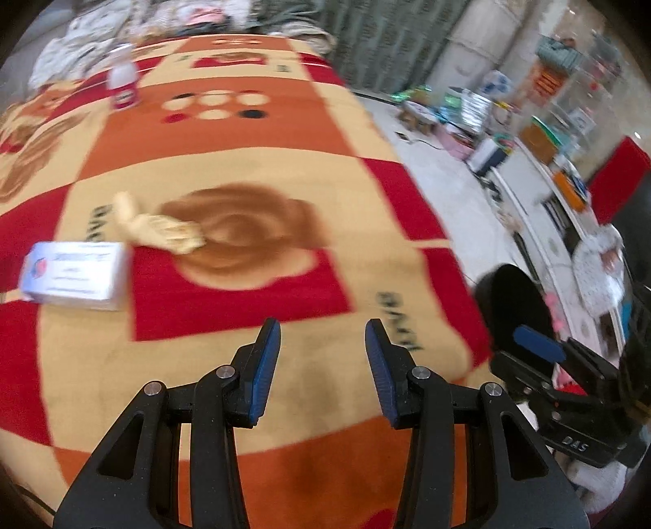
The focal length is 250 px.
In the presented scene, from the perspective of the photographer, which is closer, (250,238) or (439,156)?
(250,238)

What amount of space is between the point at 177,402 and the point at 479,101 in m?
2.158

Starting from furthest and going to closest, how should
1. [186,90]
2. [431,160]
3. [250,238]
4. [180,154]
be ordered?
[431,160] → [186,90] → [180,154] → [250,238]

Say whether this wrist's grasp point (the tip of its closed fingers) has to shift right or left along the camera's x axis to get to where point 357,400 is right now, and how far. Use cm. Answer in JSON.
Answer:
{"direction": "right", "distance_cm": 2.3}

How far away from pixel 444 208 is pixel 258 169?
115.4 centimetres

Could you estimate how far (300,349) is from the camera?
0.155 m

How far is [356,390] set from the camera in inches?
5.87

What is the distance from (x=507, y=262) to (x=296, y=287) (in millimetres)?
1392

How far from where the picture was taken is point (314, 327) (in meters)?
0.164

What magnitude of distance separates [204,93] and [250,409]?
0.402 metres

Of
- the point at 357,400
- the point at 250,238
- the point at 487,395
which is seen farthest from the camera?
the point at 250,238

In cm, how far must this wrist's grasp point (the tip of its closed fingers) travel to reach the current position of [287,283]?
5.5

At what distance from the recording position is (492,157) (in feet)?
4.403

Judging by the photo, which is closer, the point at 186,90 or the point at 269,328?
the point at 269,328

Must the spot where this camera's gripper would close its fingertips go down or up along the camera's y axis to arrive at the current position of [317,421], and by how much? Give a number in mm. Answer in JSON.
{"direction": "down", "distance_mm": 61}

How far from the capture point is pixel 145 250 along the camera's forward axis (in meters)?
0.155

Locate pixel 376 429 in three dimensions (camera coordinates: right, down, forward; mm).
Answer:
(36, 108, 138)

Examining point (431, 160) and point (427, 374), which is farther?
point (431, 160)

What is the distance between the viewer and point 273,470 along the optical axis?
111mm

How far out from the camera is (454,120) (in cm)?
148.4

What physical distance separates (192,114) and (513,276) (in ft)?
1.659

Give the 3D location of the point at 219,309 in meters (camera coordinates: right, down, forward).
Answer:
(-0.067, 0.029, 0.153)

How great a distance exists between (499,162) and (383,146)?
64.91 inches

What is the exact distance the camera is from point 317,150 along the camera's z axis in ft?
0.853

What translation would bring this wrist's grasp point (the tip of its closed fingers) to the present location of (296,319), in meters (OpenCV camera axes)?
(-0.017, 0.001, 0.033)

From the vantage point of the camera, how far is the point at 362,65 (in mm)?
1538

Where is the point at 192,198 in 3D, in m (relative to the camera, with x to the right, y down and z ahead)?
(-0.110, -0.057, 0.187)
